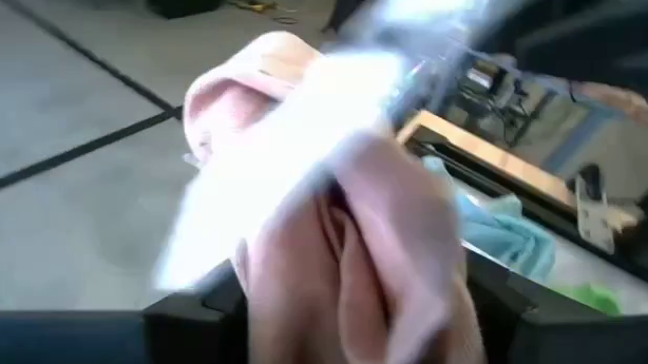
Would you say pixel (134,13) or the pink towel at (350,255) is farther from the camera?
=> pixel (134,13)
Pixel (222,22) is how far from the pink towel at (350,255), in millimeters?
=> 3396 mm
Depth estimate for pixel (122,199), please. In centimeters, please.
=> 144.2 cm
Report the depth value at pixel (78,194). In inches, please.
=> 55.3 in
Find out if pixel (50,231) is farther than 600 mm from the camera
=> yes
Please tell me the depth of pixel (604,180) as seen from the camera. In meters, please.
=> 0.621 m
